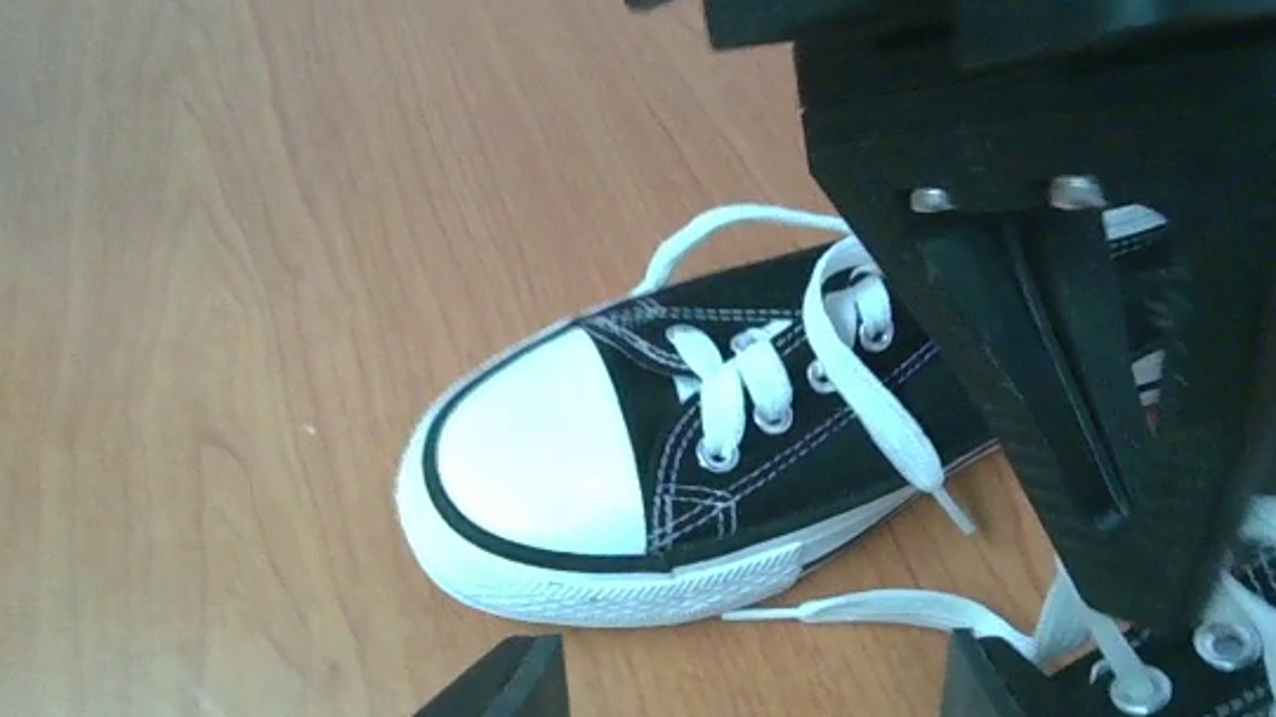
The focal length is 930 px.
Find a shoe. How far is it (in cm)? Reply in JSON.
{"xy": [654, 463], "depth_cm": 20.4}
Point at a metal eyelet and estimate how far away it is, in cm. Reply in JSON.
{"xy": [718, 463], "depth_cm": 20.8}
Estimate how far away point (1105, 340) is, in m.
0.13
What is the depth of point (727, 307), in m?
0.24
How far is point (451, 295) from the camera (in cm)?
29.3
